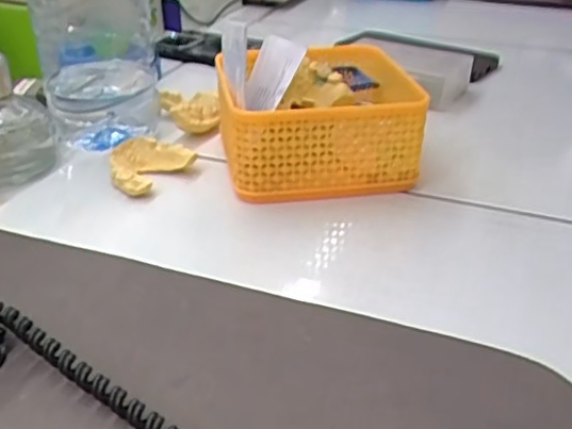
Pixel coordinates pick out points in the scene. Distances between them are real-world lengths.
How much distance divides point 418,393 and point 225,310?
102 millimetres

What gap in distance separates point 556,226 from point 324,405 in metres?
0.214

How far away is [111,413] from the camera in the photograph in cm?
26.0

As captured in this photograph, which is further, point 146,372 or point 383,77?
point 383,77

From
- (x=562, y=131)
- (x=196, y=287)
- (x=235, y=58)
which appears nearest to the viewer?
(x=196, y=287)

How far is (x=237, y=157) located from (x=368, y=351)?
0.541 feet

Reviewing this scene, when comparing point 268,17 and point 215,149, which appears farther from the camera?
point 268,17

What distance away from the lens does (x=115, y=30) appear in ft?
1.626

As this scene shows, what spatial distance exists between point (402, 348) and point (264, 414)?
7.5 centimetres

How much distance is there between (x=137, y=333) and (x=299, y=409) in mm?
87

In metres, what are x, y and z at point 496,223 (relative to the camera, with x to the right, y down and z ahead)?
(0.131, 0.005, 0.400)

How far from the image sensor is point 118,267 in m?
0.356

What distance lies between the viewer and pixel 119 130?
51.3cm

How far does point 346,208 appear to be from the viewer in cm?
42.6

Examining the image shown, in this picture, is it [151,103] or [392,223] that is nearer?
[392,223]

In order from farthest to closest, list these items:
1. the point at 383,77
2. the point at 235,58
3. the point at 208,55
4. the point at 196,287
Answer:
1. the point at 208,55
2. the point at 383,77
3. the point at 235,58
4. the point at 196,287

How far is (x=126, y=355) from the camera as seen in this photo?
0.290 meters

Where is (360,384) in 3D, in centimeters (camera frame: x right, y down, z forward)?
(3.3, 7.4, 28.0)

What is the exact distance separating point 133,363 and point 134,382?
0.039ft

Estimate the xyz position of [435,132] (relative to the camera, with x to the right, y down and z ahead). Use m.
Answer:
(0.124, -0.068, 0.532)

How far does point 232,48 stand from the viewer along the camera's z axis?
40.6 cm

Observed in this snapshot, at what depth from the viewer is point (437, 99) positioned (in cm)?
54.8

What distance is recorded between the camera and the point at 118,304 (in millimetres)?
323
